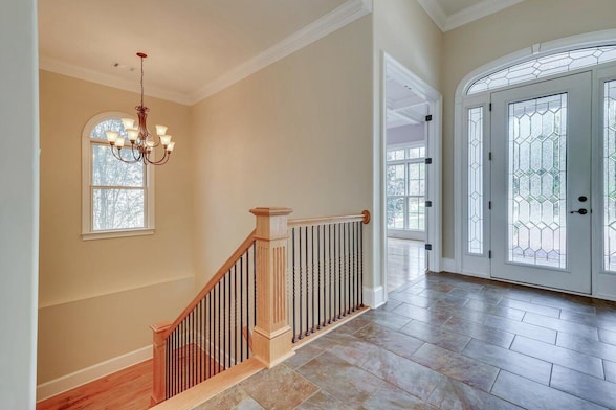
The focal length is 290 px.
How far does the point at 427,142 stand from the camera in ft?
13.3

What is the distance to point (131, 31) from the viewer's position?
354 cm

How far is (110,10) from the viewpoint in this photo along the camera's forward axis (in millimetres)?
3151

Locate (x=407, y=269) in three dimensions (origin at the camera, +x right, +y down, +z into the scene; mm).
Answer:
(1563, 1014, 4482)

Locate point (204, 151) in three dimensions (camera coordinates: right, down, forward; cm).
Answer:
(-198, -104, 551)

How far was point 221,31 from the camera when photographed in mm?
3591

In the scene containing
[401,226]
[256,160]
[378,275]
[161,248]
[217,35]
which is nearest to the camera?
[378,275]

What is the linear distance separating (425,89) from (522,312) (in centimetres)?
273

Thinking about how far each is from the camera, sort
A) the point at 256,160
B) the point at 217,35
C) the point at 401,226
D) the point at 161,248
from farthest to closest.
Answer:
the point at 401,226 → the point at 161,248 → the point at 256,160 → the point at 217,35

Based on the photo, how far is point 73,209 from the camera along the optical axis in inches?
178

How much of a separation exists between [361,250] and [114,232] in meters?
4.34

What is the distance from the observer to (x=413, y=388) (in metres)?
1.66

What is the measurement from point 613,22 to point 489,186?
194 centimetres

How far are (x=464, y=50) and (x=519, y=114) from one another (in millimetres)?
1157

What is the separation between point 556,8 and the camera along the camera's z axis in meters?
3.13

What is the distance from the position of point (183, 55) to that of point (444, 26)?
375 cm

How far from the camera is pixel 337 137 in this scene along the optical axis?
3.16 metres

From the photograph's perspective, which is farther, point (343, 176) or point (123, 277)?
point (123, 277)

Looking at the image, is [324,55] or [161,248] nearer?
[324,55]

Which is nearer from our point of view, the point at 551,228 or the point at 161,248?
the point at 551,228

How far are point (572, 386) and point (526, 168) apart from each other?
257cm

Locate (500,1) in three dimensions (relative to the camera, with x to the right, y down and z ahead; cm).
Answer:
(235, -249, 345)

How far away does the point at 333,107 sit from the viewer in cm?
320
